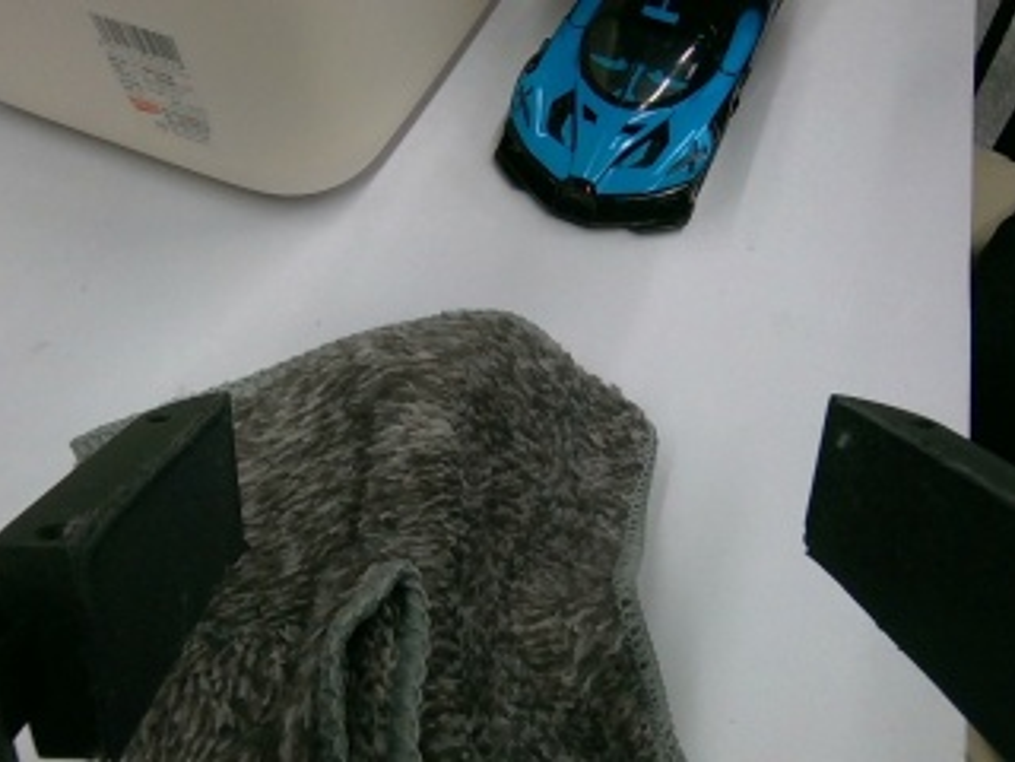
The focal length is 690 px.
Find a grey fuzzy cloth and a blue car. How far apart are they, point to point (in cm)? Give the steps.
Grey fuzzy cloth: pixel (423, 627), depth ≈ 10.1 cm
Blue car: pixel (629, 87), depth ≈ 21.8 cm
Gap in the image plane ≈ 14.2 cm
Depth gap = 21.8 - 10.1 = 11.7 cm
Total distance = √(gap in the image plane² + depth gap²) = √(14.2² + 11.7²) = 18.4 cm
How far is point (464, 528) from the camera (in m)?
0.12
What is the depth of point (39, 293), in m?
0.21
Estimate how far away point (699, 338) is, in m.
0.20
